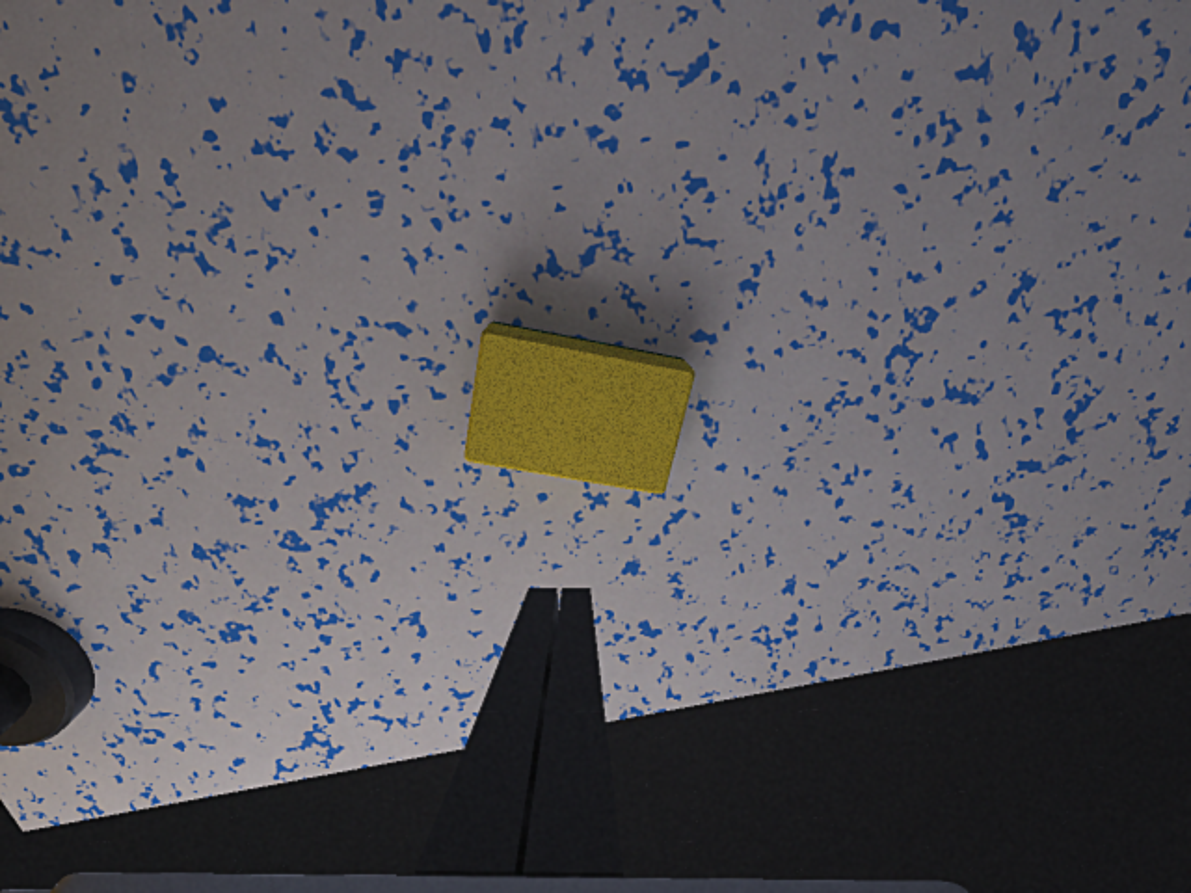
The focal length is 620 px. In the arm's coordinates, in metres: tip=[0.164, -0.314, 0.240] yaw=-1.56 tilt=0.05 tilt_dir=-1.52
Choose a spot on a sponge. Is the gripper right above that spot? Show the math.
Sponge: at (575, 408)
Spot straight below the gripper: (566, 404)
Gap right in the picture ≈ 0.005 m
Gap up in the picture ≈ -0.002 m
Picture right, in the arm's axes = (cos(yaw), sin(yaw)) = (cos(-1.56), sin(-1.56)) = (0.011, -1.000)
Picture up, in the arm's axes = (-sin(yaw), cos(yaw)) = (1.000, 0.011)
Move = gap right · picture right + gap up · picture up = 0.005 · (0.011, -1.000) + (-0.002) · (1.000, 0.011) = (-0.002, -0.005) m
Target = tip + move = (0.164, -0.314) + (-0.002, -0.005) = (0.162, -0.319) m
Length of the move = √((-0.002)² + (-0.005)²) = 0.005 m
Lined up (within 0.02 m)? 0.005 < 0.02, so yes
